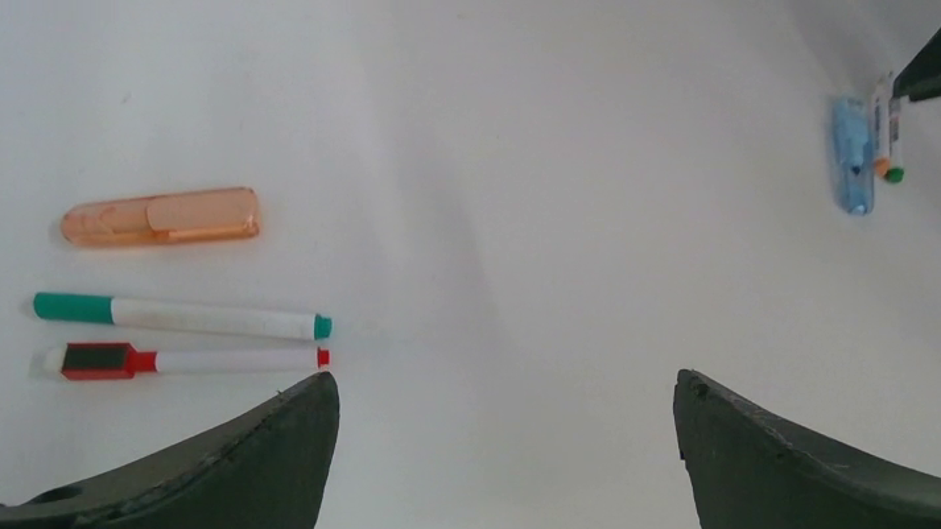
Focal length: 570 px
Prompt: Which image half, left or right, should the arm drop a lid in so it is on the other side from the orange pen cap @ 161,217? Format: JSON
Response: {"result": "right"}

Prompt: With x increasing rightward, is the step dx from the image centre to the orange pen cap @ 161,217 positive? Format: JSON
Response: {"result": "no"}

Prompt: If you crop this photo from the bottom edge upward, is the red-ended pen @ 186,359 the last of the two to be cut away, compared with the orange pen cap @ 161,217? Format: JSON
Response: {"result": "no"}

